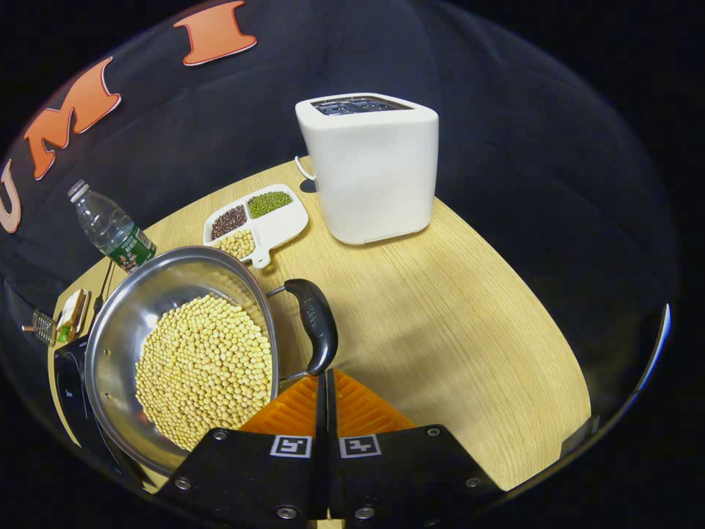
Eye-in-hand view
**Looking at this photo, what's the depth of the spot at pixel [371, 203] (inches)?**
8.4 inches

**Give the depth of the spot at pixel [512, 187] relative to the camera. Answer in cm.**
47.5 centimeters

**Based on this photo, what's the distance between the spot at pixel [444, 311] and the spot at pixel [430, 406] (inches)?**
3.8 inches

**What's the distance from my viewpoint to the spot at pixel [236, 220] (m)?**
0.328 meters

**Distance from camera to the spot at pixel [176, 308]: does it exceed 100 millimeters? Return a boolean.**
true

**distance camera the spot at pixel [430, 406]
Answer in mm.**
148 millimeters

